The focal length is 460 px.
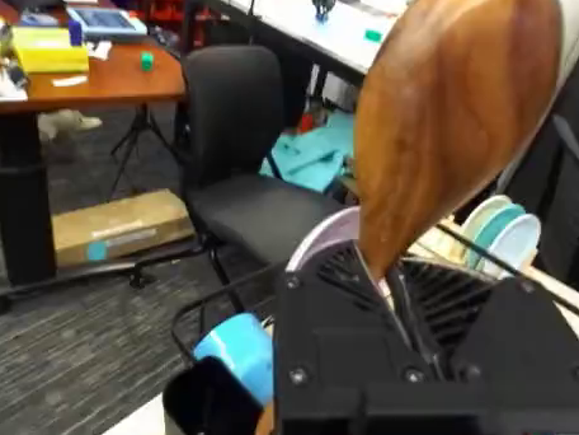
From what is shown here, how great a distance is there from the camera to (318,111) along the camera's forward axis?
2.46m

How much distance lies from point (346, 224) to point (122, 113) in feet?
8.67

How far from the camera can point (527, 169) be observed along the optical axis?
1.81 meters

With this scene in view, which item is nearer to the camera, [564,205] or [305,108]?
[564,205]

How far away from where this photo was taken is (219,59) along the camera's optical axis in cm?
132.1

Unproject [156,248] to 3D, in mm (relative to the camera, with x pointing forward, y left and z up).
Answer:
(1865, 543, -127)

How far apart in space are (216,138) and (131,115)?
1.67 metres

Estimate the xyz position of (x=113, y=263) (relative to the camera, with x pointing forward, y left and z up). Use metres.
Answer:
(1.664, 0.644, -0.170)

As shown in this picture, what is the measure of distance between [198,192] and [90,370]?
635mm

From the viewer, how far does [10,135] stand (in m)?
1.19

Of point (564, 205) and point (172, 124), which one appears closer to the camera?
point (564, 205)

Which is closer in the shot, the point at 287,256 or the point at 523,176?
the point at 287,256

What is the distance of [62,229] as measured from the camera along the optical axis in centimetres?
167.4

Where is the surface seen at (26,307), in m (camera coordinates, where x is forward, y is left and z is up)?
(1.520, 0.889, -0.302)

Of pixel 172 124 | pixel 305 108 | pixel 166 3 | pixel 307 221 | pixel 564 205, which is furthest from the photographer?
pixel 166 3

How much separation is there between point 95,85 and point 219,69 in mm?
341

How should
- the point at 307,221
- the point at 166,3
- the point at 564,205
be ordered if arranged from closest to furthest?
the point at 564,205 → the point at 307,221 → the point at 166,3

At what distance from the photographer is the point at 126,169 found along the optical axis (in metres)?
2.30

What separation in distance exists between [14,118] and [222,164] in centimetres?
59.0

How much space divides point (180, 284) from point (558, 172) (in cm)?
130.8

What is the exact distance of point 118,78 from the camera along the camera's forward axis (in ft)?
4.32

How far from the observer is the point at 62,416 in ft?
4.11

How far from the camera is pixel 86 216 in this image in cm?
175.8
